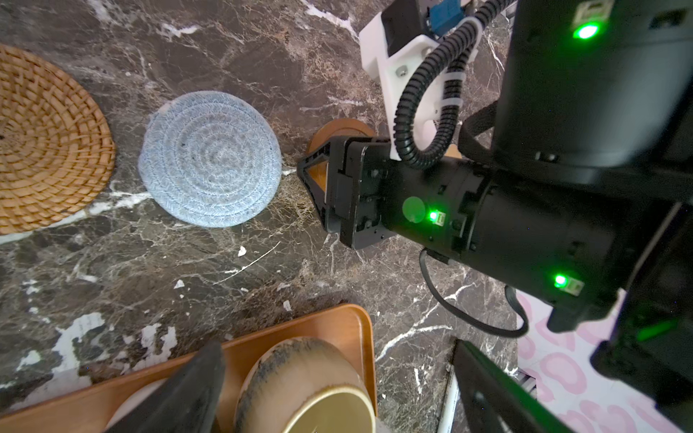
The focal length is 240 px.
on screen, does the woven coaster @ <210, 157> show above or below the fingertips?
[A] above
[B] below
A
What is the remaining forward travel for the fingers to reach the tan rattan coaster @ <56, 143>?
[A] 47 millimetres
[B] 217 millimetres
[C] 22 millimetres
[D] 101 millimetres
D
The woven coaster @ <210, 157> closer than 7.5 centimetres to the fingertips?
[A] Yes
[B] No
B
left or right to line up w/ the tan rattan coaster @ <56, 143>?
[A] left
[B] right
A
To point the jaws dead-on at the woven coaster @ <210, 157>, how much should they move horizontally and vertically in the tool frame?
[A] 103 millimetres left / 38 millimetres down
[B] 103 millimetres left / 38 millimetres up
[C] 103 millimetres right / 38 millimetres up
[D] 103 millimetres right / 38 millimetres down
B
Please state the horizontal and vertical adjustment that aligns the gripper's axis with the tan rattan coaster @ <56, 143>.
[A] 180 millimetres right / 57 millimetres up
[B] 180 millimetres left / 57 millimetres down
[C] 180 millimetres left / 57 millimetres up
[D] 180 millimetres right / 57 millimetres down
C
